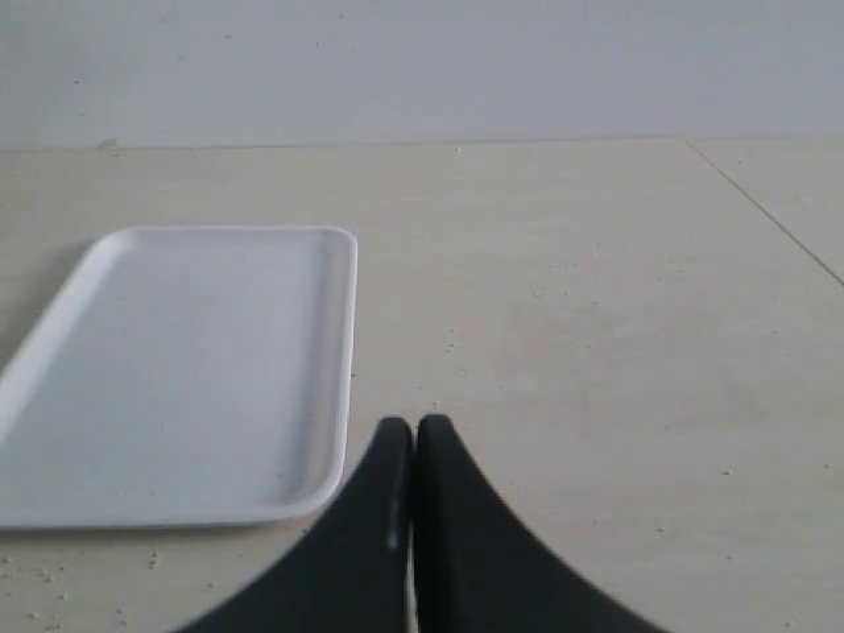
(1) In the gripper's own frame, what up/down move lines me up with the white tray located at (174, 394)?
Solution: 116 mm down
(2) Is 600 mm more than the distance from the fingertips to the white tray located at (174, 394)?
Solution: yes
